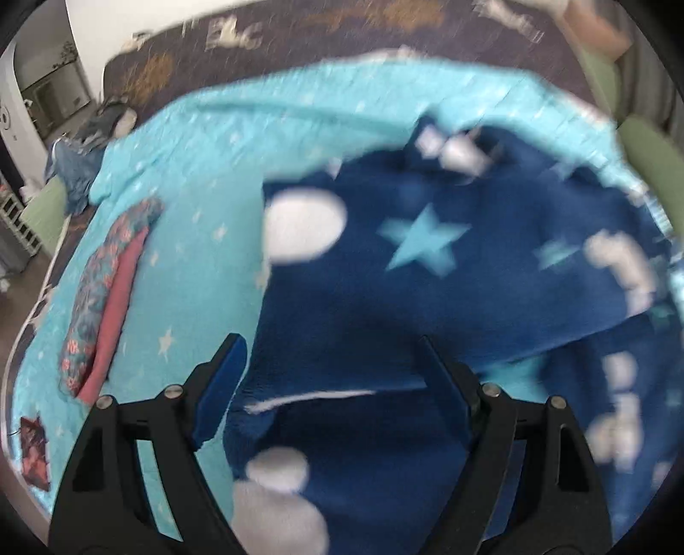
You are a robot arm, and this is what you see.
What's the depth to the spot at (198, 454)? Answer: 11.4 cm
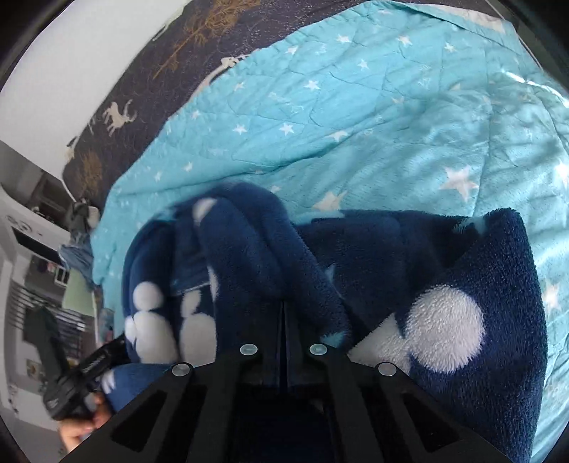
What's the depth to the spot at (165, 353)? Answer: 13.9 cm
